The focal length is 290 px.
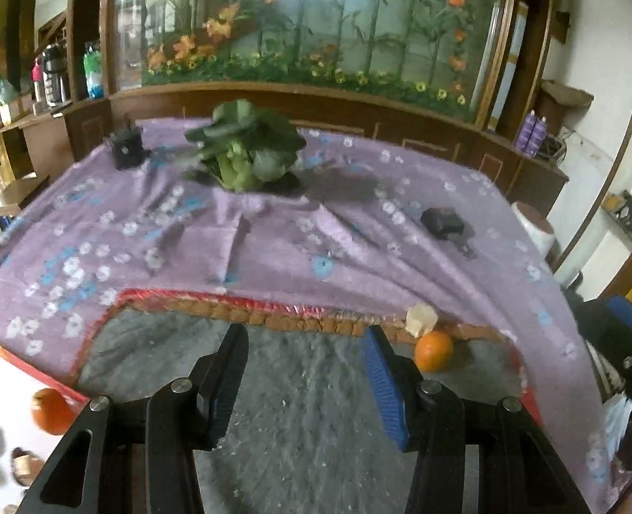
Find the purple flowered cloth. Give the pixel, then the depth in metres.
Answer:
[261,239], 0.302 metres

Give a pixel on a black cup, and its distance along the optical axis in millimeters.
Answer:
(127, 148), 372 millimeters

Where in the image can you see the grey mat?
(308, 426)

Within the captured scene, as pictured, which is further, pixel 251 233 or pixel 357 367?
pixel 251 233

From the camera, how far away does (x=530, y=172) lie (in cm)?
108.4

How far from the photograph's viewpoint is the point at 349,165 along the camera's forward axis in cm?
47.6

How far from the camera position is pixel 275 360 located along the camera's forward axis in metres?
0.202

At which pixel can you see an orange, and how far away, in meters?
[434,351], 0.199 meters

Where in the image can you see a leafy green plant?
(247, 153)

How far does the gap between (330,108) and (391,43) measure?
1.421 feet

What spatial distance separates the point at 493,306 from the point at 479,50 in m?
1.354

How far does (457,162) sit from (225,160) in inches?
50.90

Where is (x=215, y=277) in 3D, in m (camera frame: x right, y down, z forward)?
(-0.093, 0.018, 0.255)

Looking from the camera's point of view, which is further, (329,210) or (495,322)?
(329,210)

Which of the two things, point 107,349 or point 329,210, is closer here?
point 107,349

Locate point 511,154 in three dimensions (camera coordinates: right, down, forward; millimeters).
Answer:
(945, -496, 1083)

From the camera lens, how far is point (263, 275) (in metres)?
0.266

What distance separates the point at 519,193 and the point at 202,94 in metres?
1.568

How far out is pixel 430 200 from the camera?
1.423 ft

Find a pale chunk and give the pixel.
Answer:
(421, 320)

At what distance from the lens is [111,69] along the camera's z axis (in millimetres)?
882

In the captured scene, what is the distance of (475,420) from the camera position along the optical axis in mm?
63

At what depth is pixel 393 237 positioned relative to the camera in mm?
342
